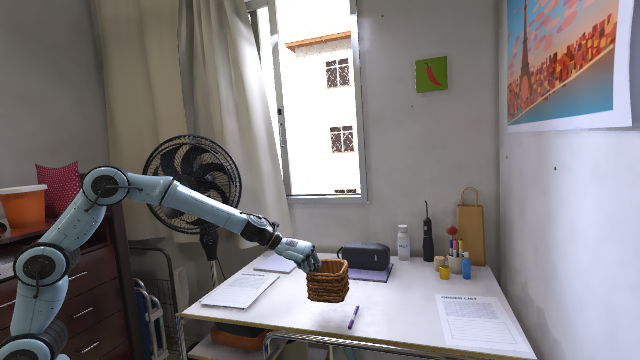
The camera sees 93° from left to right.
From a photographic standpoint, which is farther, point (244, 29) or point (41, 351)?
point (244, 29)

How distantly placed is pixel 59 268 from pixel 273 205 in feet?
3.33

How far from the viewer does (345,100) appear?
46.397 feet

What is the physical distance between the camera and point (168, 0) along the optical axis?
176.7 centimetres

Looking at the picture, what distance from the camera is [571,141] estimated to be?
0.71 metres

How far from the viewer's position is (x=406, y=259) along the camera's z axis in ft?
4.90

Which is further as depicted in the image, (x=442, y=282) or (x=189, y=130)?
(x=189, y=130)

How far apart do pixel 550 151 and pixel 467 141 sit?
23.62 inches

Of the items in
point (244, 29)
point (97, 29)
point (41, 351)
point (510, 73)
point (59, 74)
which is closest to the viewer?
point (41, 351)

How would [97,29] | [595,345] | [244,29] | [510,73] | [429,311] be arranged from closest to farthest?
[595,345]
[429,311]
[510,73]
[244,29]
[97,29]

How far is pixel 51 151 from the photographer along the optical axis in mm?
1785

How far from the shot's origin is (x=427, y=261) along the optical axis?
146.2 cm

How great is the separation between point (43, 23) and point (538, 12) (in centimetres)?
243.3

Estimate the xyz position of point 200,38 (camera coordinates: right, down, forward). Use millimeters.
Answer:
(-661, -783, 1692)

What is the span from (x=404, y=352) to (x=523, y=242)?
23.30 inches

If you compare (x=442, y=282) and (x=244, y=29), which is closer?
(x=442, y=282)

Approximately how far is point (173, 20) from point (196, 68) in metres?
0.32

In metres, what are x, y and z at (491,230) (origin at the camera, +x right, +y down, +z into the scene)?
(0.807, 0.238, 1.439)

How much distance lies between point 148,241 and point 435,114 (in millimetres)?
2015

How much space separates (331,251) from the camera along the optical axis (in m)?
1.71

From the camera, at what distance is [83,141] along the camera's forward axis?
1.96 metres

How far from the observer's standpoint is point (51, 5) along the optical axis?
181.1cm

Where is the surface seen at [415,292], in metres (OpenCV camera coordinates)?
(0.370, 0.435, 1.184)
